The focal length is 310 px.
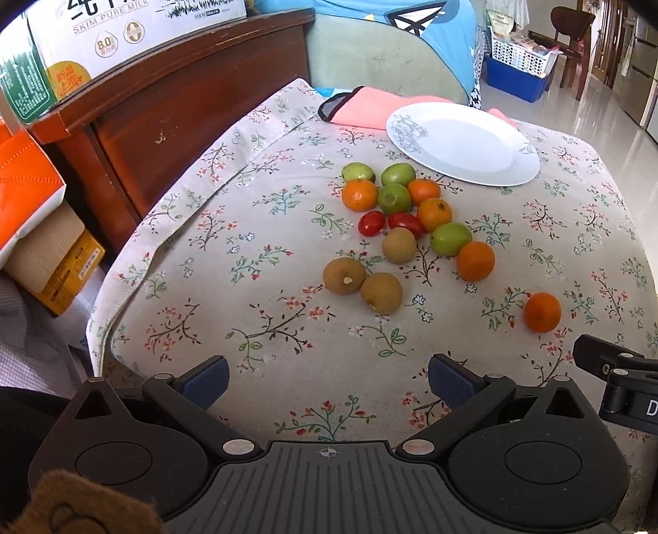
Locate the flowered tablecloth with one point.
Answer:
[287, 328]

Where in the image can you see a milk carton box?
(123, 37)

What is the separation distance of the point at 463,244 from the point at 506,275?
0.049 m

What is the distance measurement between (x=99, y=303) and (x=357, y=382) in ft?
0.798

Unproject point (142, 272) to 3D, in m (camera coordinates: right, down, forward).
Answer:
(-0.177, -0.011, 0.251)

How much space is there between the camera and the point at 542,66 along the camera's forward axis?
104.9cm

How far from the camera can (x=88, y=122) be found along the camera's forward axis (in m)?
0.179

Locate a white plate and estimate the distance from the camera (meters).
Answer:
(462, 143), 0.340 meters

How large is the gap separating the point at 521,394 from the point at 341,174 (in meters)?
0.285

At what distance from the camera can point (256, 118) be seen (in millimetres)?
377

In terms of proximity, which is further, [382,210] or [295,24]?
[295,24]

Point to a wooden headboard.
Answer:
(164, 107)

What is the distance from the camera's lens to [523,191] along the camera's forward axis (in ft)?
0.936

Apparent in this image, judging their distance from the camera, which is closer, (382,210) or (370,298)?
(370,298)

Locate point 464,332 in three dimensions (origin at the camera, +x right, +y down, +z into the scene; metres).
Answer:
(0.096, 0.034, 0.201)

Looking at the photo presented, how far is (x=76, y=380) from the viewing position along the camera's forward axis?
30.0 cm

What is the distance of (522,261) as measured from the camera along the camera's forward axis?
0.232m

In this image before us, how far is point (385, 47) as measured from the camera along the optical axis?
428mm

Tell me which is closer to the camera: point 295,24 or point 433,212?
point 433,212

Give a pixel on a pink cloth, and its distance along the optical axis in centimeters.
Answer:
(370, 107), 38.0 centimeters

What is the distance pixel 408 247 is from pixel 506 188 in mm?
165

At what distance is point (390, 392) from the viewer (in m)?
0.182
